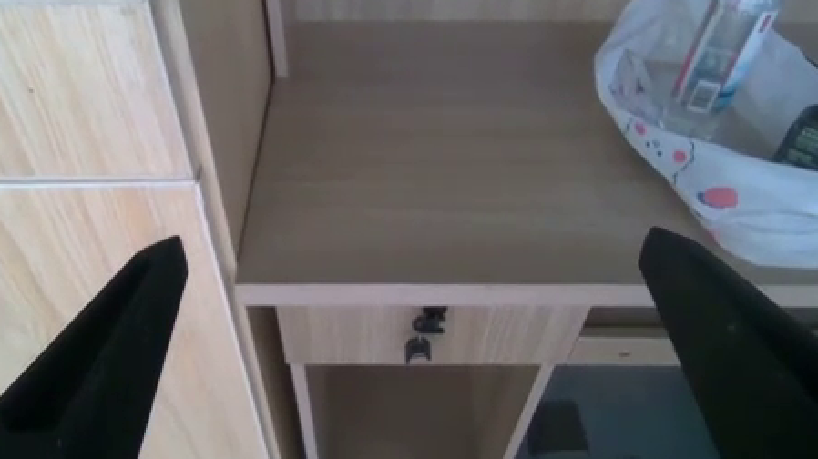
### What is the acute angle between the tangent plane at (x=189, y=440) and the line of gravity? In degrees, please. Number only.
3

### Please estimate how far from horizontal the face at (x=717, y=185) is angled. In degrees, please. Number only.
72

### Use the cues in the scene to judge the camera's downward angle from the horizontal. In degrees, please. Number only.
46

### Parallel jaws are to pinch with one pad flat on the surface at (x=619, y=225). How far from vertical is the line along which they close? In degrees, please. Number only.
0

